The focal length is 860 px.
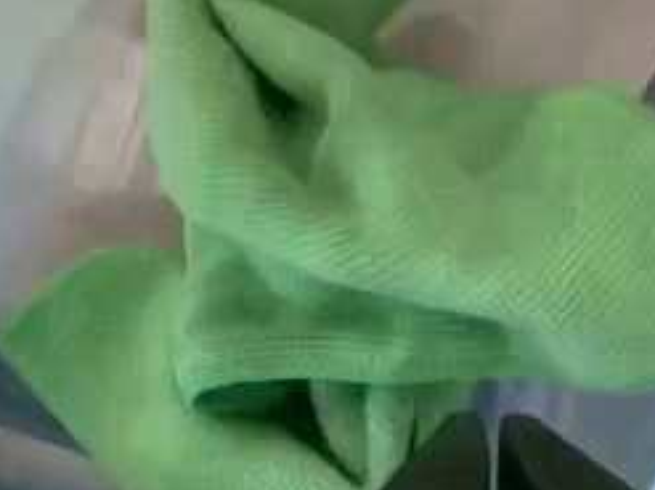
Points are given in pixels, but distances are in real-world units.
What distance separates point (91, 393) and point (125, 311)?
24 millimetres

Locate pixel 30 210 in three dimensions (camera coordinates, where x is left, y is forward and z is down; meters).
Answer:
(0.093, 0.284, -0.010)

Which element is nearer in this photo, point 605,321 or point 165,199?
point 605,321

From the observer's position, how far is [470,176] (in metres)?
0.181

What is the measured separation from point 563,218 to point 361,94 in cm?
5.1

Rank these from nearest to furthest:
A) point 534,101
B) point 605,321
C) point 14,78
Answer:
point 605,321 → point 534,101 → point 14,78

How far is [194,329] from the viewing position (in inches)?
8.00

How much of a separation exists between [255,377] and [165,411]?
0.109ft

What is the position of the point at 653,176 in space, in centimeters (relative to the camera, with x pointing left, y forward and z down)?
(-6.9, 17.6, -1.5)

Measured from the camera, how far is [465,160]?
18.3 cm

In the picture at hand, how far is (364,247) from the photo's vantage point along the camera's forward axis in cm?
17.5

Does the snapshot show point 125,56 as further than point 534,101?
Yes

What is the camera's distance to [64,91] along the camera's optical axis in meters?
0.273

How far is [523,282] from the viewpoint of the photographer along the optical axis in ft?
0.549

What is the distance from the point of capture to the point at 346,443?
7.93 inches

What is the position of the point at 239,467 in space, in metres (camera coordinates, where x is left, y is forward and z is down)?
(0.021, 0.207, 0.054)

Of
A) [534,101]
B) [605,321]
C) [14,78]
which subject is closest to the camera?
[605,321]

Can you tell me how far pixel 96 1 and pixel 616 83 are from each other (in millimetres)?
168

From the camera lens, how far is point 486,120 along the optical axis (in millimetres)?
191

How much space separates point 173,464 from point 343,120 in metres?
0.096

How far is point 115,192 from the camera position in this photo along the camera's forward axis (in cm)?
28.4

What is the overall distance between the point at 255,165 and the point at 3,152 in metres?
0.122

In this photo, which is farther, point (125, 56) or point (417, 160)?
point (125, 56)
